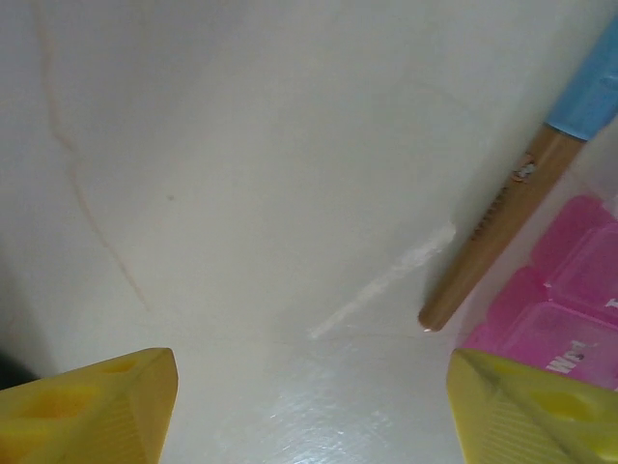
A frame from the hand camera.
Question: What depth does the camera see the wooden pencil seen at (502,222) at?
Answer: 0.119m

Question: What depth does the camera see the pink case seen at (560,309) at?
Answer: 0.115m

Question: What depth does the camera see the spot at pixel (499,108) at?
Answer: 0.109m

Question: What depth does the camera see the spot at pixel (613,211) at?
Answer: 0.112m

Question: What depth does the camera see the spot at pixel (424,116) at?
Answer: 0.114m

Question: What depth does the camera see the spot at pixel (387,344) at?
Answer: 0.159m

